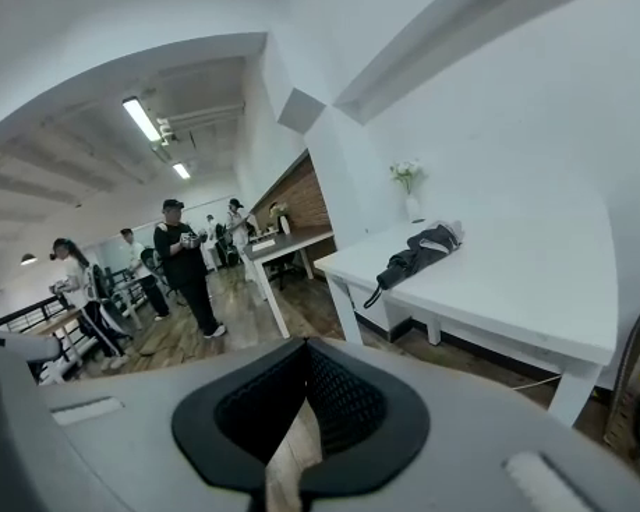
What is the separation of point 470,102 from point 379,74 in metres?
0.470

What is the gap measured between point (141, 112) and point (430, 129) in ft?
11.199

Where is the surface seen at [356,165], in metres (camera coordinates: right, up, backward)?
(0.204, 0.494, -1.082)

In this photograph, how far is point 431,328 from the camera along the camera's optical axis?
115.0 cm

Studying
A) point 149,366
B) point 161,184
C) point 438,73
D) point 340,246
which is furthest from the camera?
point 161,184

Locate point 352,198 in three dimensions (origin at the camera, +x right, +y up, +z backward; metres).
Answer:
(0.183, 0.320, -1.151)

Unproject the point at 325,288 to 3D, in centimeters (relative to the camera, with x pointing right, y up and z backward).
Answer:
(6.9, -39.2, -256.1)

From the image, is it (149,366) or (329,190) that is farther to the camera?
(149,366)

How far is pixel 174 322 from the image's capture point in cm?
282.4

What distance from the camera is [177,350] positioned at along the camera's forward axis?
197.2 centimetres

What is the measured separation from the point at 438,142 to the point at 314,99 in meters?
0.699

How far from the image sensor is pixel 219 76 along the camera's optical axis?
2.160m

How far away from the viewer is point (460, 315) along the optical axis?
290 millimetres

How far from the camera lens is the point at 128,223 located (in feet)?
13.934

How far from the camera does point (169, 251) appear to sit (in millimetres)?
1874

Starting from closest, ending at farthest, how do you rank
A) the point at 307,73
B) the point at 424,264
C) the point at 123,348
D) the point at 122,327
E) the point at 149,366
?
the point at 424,264 < the point at 307,73 < the point at 149,366 < the point at 123,348 < the point at 122,327

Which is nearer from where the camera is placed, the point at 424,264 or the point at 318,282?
the point at 424,264

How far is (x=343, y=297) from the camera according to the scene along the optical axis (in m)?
0.840

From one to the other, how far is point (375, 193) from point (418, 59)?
695 mm

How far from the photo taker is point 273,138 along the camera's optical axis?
2136 millimetres

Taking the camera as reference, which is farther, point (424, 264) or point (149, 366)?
point (149, 366)

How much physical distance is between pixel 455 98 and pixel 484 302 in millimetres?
767

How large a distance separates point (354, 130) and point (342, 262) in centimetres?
82.7
